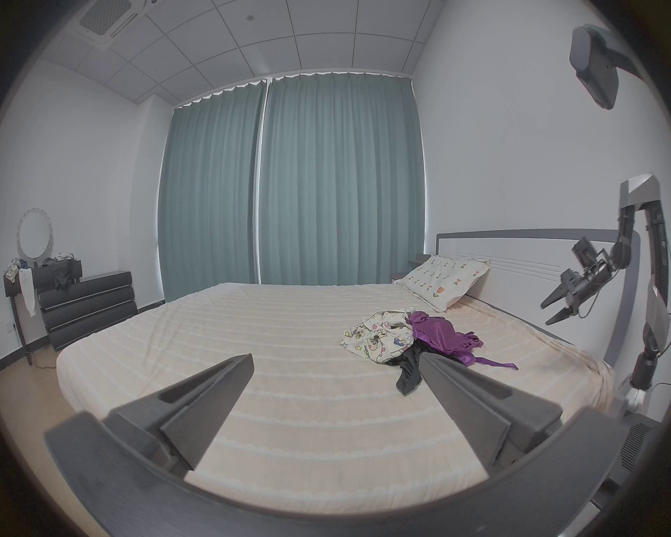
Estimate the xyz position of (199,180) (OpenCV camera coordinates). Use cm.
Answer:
(-162.9, -106.5, 175.1)

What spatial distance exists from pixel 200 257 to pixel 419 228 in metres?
2.546

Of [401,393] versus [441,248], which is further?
[441,248]

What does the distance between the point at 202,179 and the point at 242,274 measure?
1281mm

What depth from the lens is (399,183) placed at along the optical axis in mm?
1756

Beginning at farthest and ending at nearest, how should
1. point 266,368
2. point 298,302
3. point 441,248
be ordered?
point 441,248 > point 298,302 > point 266,368

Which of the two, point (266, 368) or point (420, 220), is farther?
point (420, 220)

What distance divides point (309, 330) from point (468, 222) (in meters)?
1.252

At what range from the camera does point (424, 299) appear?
107.9cm

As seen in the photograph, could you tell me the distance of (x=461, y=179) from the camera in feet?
3.624

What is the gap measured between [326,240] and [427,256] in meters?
1.027

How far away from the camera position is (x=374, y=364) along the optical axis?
0.511m

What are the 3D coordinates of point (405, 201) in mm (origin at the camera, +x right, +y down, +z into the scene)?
(759, -708, 1787)

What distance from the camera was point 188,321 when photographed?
0.731 meters

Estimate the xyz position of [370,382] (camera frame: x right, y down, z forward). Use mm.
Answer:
(98, 307, 435)

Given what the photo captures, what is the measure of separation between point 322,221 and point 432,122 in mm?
1523

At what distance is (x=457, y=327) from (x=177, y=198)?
3006mm

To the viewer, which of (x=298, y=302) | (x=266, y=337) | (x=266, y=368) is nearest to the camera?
(x=266, y=368)

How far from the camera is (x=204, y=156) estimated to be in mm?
1705

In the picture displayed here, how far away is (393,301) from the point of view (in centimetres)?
109.0

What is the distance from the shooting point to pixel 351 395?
0.391 m

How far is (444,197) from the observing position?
1378 mm

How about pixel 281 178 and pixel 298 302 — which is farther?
pixel 281 178
